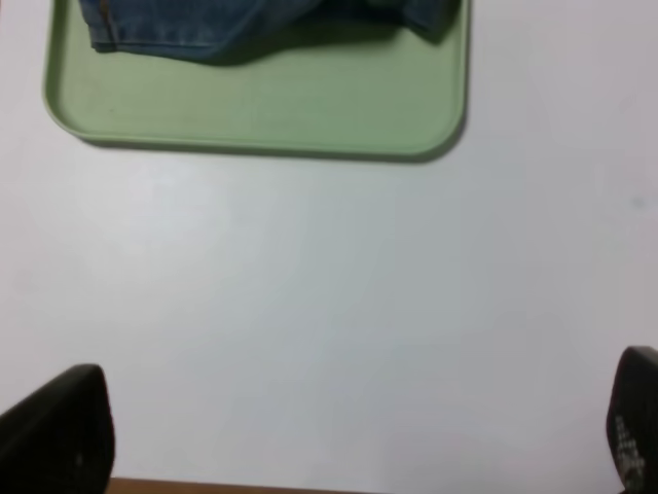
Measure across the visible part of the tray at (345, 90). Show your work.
Real size ≈ 27.0 cm
Edge pixels: (45, 79), (466, 79)
Size in the image = 466 - 45 = 421 px
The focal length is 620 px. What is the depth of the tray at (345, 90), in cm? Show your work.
Depth = focal length · real size / size in the image = 620 · 27.0 / 421 = 39.8 cm
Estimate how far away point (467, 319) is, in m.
0.39
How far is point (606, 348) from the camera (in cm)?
38.8
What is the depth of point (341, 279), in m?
0.40
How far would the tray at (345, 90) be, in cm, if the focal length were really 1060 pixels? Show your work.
Depth = focal length · real size / size in the image = 1060 · 27.0 / 421 = 68.0 cm
